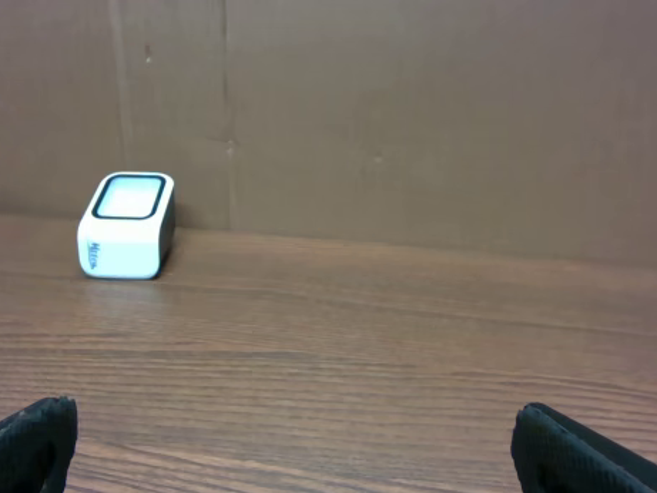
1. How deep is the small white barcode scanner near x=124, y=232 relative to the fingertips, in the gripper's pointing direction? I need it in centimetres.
38.5cm along the approach axis.
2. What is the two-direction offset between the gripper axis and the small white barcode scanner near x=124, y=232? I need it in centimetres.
In the tool frame, pointing the fingers straight at the small white barcode scanner near x=124, y=232 calls for a shift of 18.3cm left and 11.2cm down.
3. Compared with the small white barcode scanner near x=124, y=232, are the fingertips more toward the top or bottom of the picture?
The fingertips are closer to the bottom edge than the small white barcode scanner near x=124, y=232.
